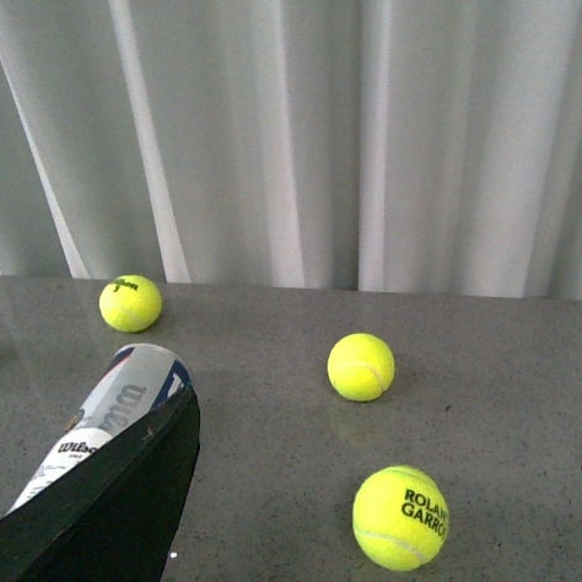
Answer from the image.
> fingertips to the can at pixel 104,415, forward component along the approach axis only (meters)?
roughly 0.171 m
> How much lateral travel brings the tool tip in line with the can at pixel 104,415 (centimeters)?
left 18.1 cm
